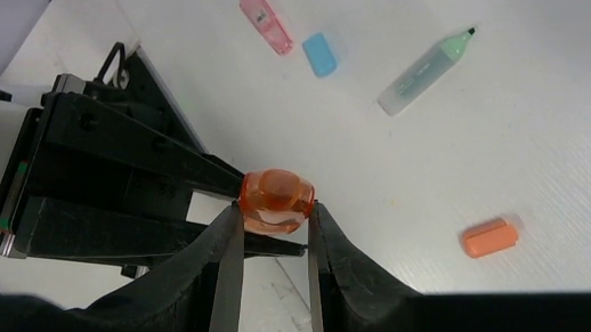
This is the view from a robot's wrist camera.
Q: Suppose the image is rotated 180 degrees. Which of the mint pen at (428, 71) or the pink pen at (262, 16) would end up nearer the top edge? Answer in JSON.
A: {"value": "the mint pen"}
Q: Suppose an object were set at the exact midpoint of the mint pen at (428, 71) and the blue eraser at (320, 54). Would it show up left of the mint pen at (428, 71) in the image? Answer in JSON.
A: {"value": "yes"}
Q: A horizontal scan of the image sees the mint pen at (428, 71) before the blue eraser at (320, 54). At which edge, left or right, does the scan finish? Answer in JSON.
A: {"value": "left"}
